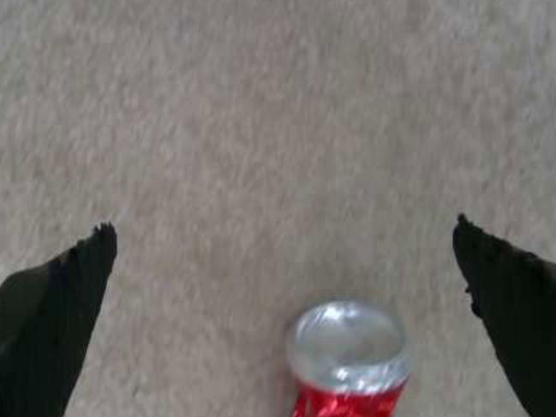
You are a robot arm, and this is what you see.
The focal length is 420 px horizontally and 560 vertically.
1. Estimate the camera's range to pixel (116, 133). I need it in cm. Roughly is fine.
18
2. Let me know the depth of pixel (26, 146). I need it in cm. Roughly is fine.
17
3. Camera-to-pixel (86, 412) range? I need it in cm. Roughly is fine.
18
4. I'd like the distance from the camera to pixel (437, 132). I need it in cm. Roughly is fine.
23
5. what is distance between pixel (26, 146) and pixel (532, 199)
I need it in cm. Roughly is fine.
27
6. Quick one: depth of pixel (532, 199)? I need it in cm. Roughly is fine.
26
7. Give the depth of pixel (358, 266) relative to the camera. I need it in cm. Roughly is fine.
22
8. Depth to pixel (507, 125), please. I need it in cm. Roughly is fine.
25
